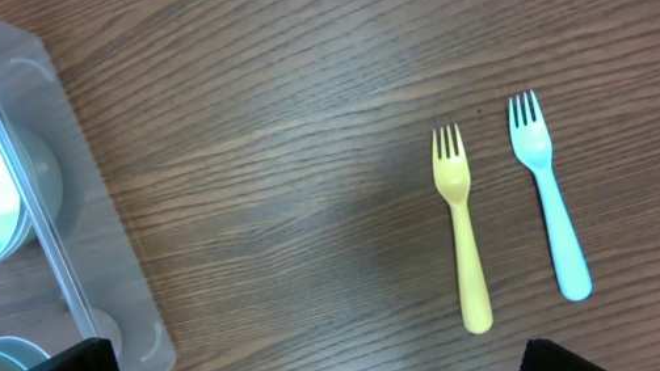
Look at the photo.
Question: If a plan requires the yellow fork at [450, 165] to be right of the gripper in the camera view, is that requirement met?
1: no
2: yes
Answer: 2

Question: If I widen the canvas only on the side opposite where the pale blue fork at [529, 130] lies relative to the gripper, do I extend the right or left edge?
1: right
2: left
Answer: 2

